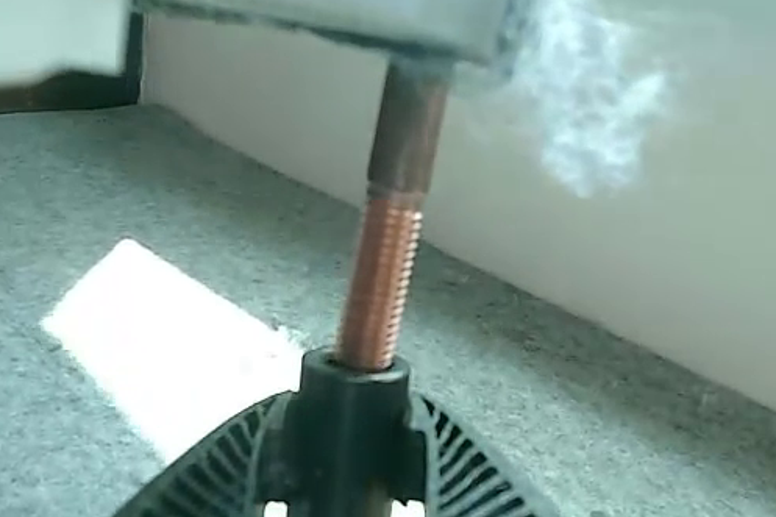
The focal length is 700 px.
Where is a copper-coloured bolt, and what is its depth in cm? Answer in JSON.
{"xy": [412, 110], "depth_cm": 10.4}
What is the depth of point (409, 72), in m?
0.10
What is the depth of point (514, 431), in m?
0.37
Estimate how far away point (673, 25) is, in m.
0.42
